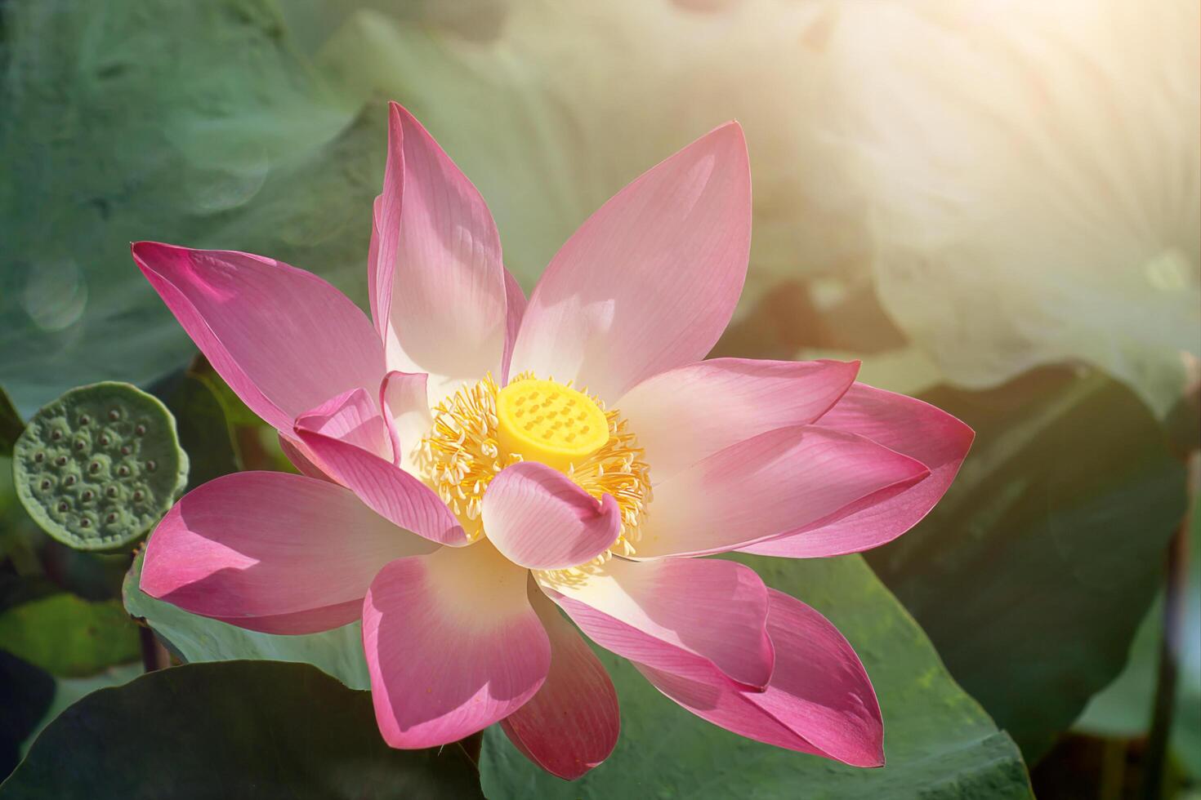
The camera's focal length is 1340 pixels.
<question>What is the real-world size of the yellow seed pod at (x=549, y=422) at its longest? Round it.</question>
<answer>~3 centimetres</answer>
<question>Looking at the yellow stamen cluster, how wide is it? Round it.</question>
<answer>~6 centimetres</answer>
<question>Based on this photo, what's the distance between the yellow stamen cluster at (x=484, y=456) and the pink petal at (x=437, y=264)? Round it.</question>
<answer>~6 centimetres</answer>
